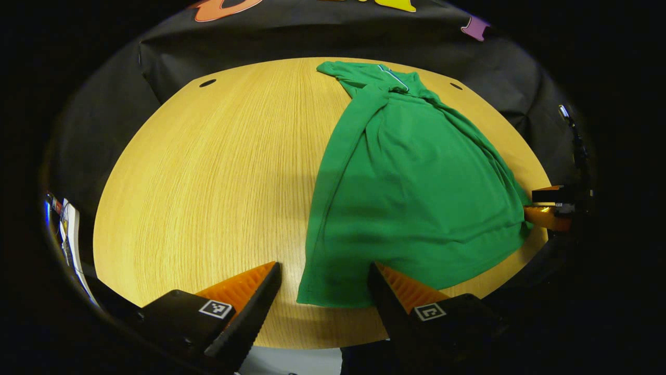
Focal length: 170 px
<question>Quick sanity check: the surface at (370, 308) more than 22 cm out from the camera? Return a boolean.</question>
<answer>false</answer>
